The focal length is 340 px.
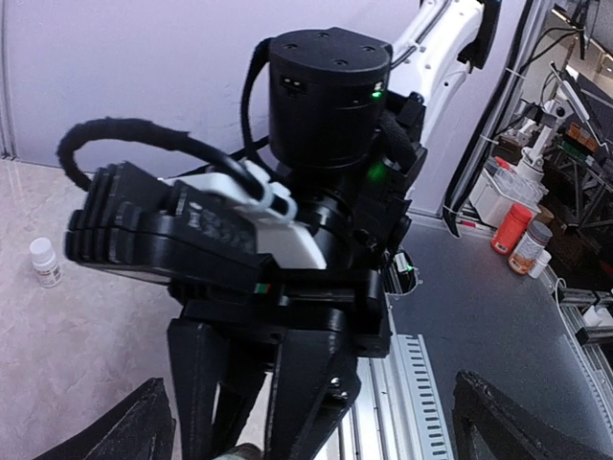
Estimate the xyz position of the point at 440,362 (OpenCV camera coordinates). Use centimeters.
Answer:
(17.4, 17.3, 39.8)

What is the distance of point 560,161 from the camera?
3.199 meters

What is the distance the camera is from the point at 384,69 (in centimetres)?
13.4

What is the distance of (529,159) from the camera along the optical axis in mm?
1081

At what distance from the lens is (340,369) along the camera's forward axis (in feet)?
0.399

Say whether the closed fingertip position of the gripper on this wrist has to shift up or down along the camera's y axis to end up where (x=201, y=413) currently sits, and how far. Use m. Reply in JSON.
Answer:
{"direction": "down", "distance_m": 0.021}

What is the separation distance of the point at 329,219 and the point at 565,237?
336.6cm

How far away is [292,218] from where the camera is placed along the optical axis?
108 millimetres

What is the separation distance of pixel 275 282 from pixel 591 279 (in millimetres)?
3143

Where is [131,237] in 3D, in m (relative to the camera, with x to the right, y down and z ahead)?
(-0.036, 0.001, 0.063)

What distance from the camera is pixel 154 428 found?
0.081m

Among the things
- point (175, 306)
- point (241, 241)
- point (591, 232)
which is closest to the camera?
point (241, 241)

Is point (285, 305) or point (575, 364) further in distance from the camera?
point (575, 364)

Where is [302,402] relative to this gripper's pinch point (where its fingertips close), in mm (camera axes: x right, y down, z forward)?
(-3, 8, 11)

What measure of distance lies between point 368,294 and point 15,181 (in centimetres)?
67.6

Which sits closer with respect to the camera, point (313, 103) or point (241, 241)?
point (241, 241)

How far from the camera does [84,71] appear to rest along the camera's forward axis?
498mm

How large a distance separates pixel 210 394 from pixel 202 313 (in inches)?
1.32

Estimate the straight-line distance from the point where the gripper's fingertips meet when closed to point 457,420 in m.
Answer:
0.047

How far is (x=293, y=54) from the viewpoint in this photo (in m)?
0.132

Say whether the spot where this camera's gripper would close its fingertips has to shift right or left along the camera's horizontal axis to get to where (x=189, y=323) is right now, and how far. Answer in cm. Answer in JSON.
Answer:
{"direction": "left", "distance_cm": 4.9}

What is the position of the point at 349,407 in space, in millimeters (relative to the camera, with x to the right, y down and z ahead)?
(19, 81, 140)

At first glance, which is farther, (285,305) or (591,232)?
(591,232)

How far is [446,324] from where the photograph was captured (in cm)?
45.7

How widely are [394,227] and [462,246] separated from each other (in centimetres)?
29.2

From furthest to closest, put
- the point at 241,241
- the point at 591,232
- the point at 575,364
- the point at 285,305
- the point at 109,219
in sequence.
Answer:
the point at 591,232 > the point at 575,364 > the point at 285,305 > the point at 241,241 > the point at 109,219

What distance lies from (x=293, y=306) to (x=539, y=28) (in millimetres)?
673
